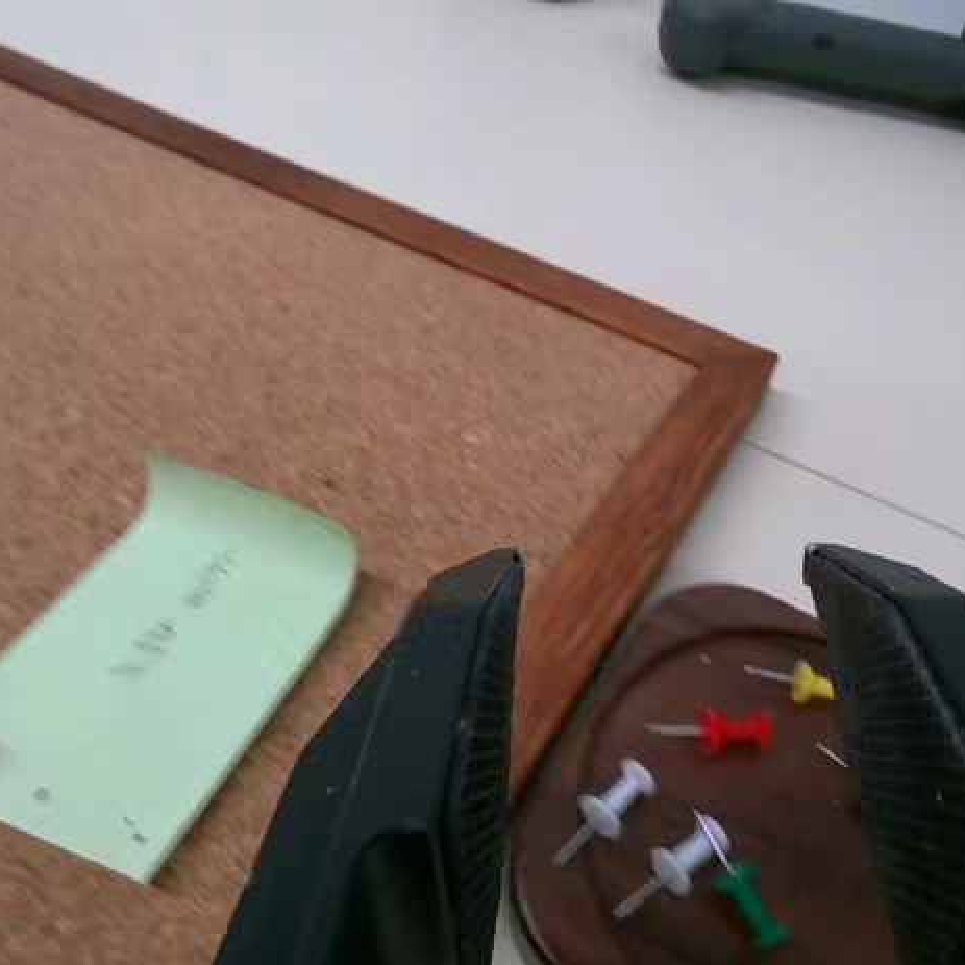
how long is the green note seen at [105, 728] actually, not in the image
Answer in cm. 7.4 centimeters.
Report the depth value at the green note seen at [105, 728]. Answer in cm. 13.8 centimeters.
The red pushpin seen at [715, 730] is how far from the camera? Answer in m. 0.152 meters.
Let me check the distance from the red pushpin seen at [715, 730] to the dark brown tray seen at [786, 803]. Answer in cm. 1.8 centimeters.
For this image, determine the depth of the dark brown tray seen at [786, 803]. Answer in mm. 148 millimeters.
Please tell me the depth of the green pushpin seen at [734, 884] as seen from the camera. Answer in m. 0.135 meters.
